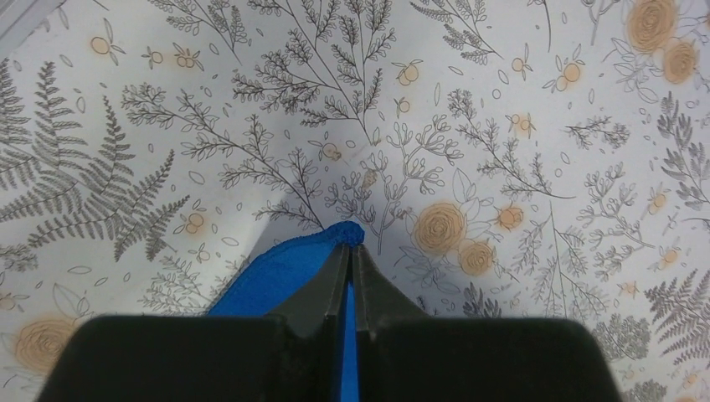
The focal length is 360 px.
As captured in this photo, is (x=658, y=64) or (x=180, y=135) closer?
(x=180, y=135)

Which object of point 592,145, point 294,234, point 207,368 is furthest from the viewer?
point 592,145

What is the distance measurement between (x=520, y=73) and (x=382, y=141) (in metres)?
0.103

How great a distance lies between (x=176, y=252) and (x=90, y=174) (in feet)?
0.212

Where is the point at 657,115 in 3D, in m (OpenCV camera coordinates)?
(0.225, -0.066, 0.267)

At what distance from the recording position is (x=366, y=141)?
230mm

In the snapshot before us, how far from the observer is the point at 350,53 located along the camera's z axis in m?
0.213

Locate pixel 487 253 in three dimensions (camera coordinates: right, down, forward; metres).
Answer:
(0.099, 0.037, 0.271)

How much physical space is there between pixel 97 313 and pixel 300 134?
172mm

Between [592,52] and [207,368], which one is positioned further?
[592,52]

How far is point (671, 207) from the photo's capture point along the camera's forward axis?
293mm

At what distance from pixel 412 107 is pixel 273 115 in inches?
3.42

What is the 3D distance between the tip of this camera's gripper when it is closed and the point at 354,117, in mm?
105

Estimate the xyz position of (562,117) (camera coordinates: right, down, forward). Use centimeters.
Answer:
(14.5, -6.1, 25.2)

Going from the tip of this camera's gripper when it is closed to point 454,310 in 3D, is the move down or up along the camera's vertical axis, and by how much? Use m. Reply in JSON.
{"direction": "down", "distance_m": 0.063}

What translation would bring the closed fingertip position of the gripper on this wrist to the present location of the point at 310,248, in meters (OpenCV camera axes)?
(-0.027, 0.008, 0.077)

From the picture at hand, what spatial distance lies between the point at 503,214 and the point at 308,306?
217 millimetres

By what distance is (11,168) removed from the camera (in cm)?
19.6

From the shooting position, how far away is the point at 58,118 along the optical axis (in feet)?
0.634

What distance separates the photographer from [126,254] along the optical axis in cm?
22.0

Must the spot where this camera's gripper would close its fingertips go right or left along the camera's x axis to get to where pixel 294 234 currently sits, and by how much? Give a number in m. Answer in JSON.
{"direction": "left", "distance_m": 0.038}

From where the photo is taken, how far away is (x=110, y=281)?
0.730 ft

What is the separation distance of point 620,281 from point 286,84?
31.5 cm

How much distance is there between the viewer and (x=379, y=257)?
0.832ft

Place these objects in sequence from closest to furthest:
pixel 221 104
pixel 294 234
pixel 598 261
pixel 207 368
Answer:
pixel 207 368, pixel 221 104, pixel 294 234, pixel 598 261

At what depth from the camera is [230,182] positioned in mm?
220

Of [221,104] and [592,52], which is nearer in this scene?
[221,104]
